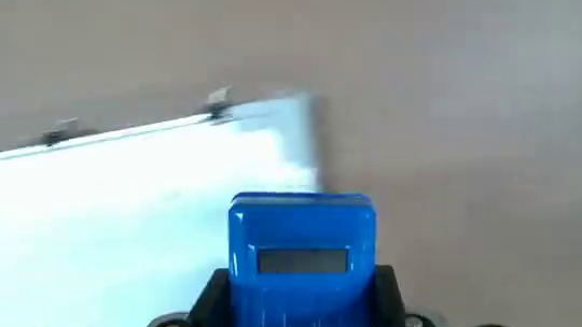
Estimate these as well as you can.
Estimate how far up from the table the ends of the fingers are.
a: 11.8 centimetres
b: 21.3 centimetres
a
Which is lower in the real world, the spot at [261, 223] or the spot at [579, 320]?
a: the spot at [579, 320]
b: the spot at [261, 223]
a
